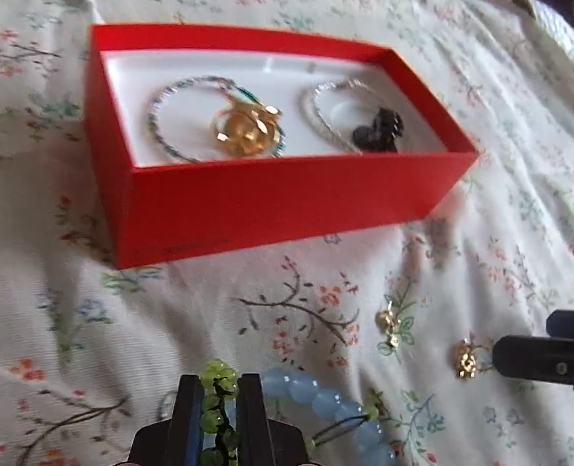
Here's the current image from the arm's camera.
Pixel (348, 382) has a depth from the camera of 6.8 inches.
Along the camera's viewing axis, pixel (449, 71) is 15.1 inches out.
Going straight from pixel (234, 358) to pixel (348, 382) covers 1.9 inches.
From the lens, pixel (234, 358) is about 6.3 inches away.
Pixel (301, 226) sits 7.7 inches from the camera.
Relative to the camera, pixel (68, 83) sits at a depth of 8.1 inches.
